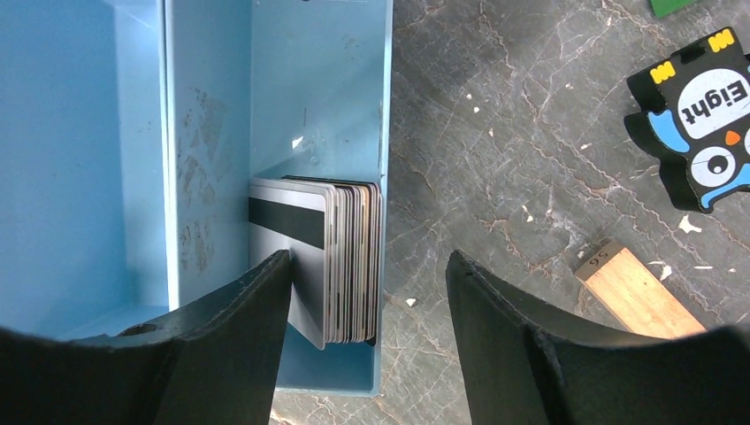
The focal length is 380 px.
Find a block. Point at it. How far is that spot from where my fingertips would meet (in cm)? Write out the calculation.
Where the fingertips would meet: pixel (369, 257), depth ≈ 15.0 cm
Block: pixel (616, 276), depth ≈ 17.7 cm
Forward = object depth − fingertip depth = 17.7 − 15.0 = 2.7 cm
Right of the fingertips ≈ 11.5 cm
Down from the fingertips ≈ 1.3 cm
Distance = √(forward² + right² + down²) = √(2.7² + 11.5² + 1.3²) = 11.9 cm
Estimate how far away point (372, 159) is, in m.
0.19
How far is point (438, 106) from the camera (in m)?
0.19
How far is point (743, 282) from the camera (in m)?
0.19
